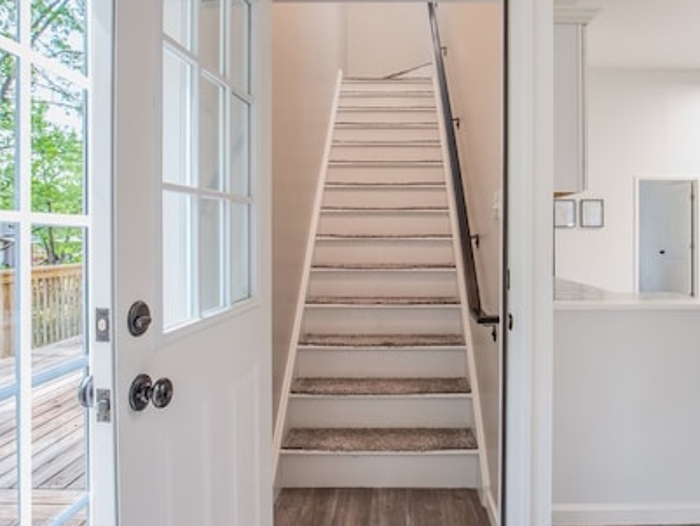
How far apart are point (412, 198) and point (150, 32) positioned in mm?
3118

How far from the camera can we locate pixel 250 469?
1.78 m

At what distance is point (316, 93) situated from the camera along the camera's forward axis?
3.93m

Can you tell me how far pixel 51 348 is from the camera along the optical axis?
2216mm

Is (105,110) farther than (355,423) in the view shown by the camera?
No

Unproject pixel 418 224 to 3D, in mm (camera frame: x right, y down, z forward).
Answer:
(501, -279, 3910)

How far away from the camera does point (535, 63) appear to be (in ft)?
6.00

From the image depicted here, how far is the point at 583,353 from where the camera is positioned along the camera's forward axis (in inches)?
91.1

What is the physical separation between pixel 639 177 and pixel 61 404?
6021mm

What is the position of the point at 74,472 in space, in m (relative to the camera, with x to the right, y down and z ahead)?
(-1.13, 0.86, 2.42)

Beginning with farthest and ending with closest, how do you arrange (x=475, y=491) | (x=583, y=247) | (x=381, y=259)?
(x=583, y=247)
(x=381, y=259)
(x=475, y=491)

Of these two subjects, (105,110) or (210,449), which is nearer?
(105,110)

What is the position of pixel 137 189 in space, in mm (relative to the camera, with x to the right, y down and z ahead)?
(-421, -148, 1138)

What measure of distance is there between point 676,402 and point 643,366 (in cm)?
22

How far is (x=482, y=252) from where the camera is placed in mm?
3030

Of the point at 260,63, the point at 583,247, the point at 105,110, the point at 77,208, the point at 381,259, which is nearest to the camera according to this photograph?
the point at 105,110

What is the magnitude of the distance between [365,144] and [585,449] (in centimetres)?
310

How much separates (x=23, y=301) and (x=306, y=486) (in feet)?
4.97

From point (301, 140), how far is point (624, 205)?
4395mm

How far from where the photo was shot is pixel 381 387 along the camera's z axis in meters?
2.88

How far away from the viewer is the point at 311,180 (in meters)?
3.83

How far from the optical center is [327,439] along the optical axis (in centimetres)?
274

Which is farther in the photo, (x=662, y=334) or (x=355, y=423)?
(x=355, y=423)
